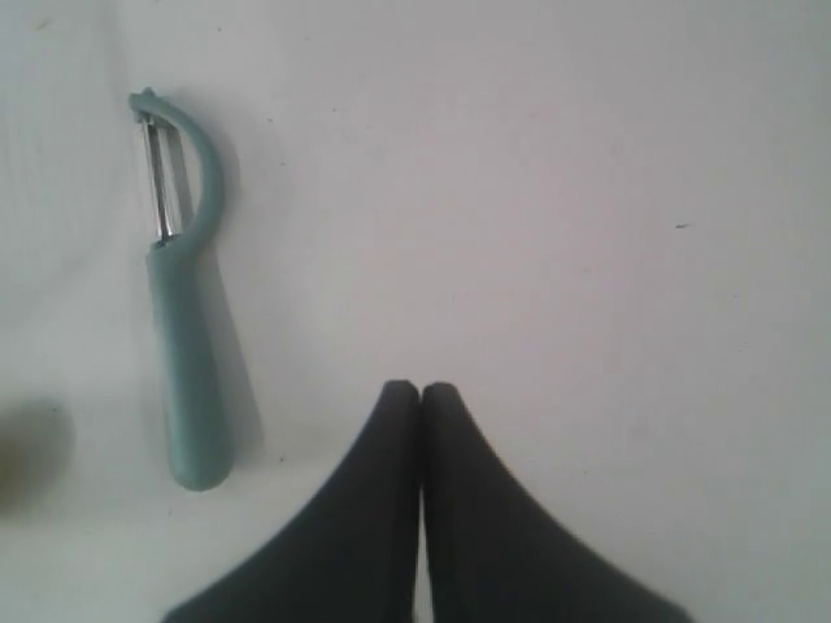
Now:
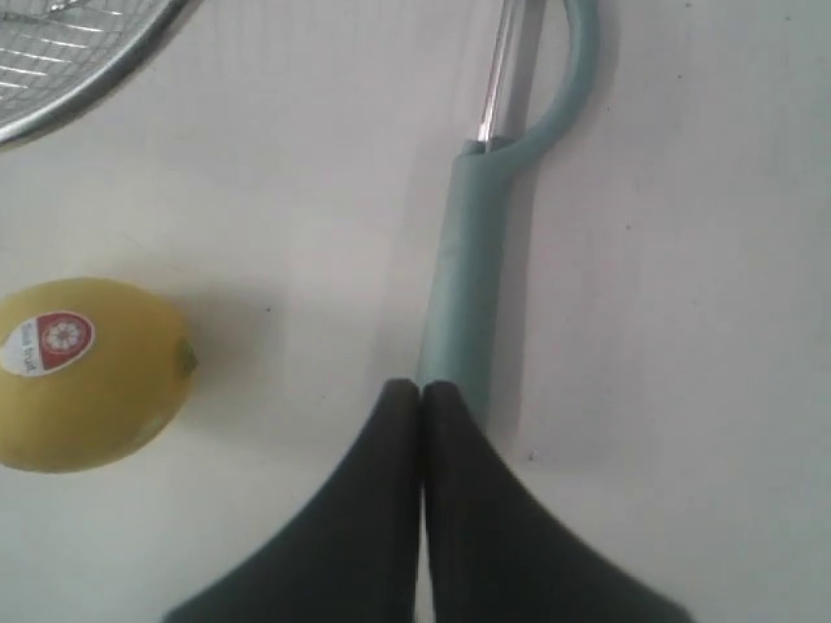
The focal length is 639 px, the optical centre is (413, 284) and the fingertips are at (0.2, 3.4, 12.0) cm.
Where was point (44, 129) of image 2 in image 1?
out of view
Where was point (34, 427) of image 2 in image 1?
out of view
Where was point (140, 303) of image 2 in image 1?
out of view
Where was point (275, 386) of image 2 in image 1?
[79, 470]
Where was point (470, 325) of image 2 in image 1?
[190, 368]
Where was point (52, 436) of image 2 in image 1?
out of view
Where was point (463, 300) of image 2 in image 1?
[180, 351]
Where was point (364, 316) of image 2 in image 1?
[128, 390]
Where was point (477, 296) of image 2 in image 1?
[189, 346]
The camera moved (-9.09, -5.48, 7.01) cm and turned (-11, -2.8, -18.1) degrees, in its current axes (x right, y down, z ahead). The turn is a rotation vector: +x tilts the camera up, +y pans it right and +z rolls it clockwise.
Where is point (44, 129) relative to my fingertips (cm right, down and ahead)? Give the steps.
Same point in image 1: out of view, so can't triangulate
Depth ≈ 15.0 cm
Right of the camera = (x - centre x) × depth / focal length = (44 - 413) × 15.0 / 639 = -8.7 cm
Down from the camera = (y - centre y) × depth / focal length = (129 - 284) × 15.0 / 639 = -3.6 cm
From the fingertips = (right, down, depth) - fingertips = (-8.7, -3.6, 15.0) - (0.2, 3.4, 12.0) = (-8.9, -7.0, 3.0) cm
Would closing now pinch that exact spot? no
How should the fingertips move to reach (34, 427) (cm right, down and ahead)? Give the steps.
Same point in image 1: out of view, so can't triangulate
Depth ≈ 16.3 cm
Right of the camera = (x - centre x) × depth / focal length = (34 - 413) × 16.3 / 639 = -9.7 cm
Down from the camera = (y - centre y) × depth / focal length = (427 - 284) × 16.3 / 639 = 3.6 cm
From the fingertips = (right, down, depth) - fingertips = (-9.7, 3.6, 16.3) - (0.2, 3.4, 12.0) = (-9.9, 0.2, 4.3) cm
Would closing now pinch that exact spot? no
